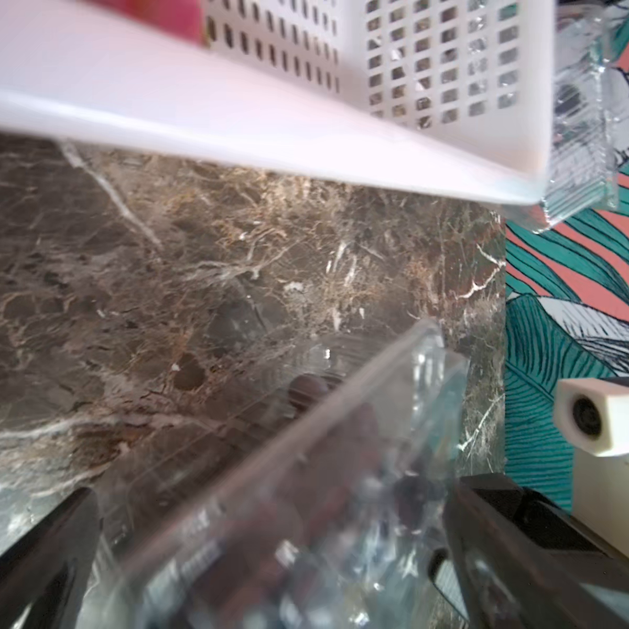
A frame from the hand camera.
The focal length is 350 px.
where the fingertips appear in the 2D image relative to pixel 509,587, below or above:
Above.
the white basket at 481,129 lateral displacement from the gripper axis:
Right by 119 millimetres.
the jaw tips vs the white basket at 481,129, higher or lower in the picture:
Lower.
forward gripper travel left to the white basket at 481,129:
154 millimetres.
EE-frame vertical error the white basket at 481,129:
Up by 81 millimetres.
